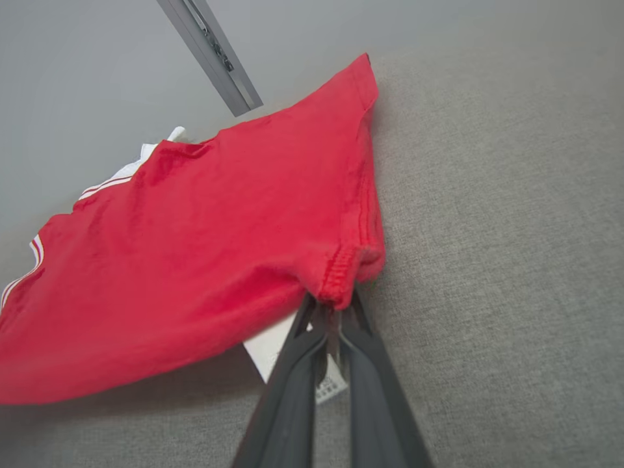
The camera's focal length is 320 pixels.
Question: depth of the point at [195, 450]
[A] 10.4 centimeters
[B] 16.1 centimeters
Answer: [B]

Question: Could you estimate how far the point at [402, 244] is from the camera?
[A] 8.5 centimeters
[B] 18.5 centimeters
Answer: [B]

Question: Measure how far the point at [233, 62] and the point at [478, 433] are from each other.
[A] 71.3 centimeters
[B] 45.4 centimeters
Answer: [A]

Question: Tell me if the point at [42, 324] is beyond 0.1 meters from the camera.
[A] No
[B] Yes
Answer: [B]

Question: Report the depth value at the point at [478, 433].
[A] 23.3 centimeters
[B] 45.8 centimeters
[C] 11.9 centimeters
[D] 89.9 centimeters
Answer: [C]

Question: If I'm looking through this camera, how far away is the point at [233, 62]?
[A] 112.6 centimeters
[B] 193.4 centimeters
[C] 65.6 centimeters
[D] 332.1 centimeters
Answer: [C]

